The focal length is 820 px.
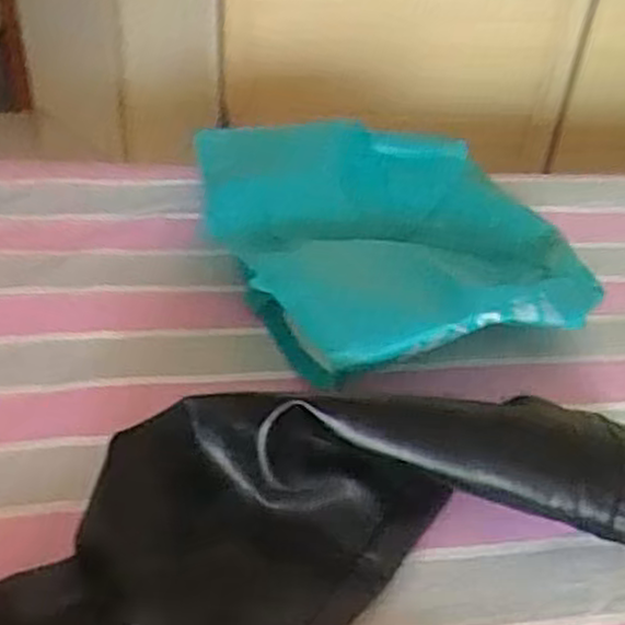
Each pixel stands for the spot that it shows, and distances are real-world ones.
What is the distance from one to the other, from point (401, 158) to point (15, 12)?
4.610 ft

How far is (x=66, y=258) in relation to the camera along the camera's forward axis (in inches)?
32.65

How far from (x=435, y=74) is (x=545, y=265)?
859 mm

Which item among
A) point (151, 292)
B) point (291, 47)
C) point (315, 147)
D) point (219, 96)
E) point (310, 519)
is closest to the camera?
point (310, 519)

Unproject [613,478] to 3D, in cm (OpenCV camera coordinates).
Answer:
(20.9, 11.5, 56.5)

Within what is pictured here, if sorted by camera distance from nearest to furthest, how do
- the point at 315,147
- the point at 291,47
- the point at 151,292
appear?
the point at 151,292
the point at 315,147
the point at 291,47

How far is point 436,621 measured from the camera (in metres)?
0.538

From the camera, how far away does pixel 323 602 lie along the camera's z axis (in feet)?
1.670

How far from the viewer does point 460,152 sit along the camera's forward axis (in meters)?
0.887

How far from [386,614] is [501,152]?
1265 millimetres

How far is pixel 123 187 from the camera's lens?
0.923 m

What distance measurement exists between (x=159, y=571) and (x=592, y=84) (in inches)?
53.21

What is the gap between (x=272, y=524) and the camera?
535mm

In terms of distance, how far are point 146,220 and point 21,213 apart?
0.133 meters

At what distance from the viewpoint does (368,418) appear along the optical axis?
54.8cm

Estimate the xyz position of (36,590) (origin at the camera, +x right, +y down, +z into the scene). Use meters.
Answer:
(-0.168, 0.170, 0.499)

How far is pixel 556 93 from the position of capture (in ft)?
5.064

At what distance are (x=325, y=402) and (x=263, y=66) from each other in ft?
3.577

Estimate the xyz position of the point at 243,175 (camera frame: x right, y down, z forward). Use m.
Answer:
(-0.075, -0.150, 0.899)

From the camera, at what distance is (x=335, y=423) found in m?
0.548

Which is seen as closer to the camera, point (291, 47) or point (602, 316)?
point (602, 316)

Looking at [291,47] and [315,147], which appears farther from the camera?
[291,47]

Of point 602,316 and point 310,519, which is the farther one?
point 602,316
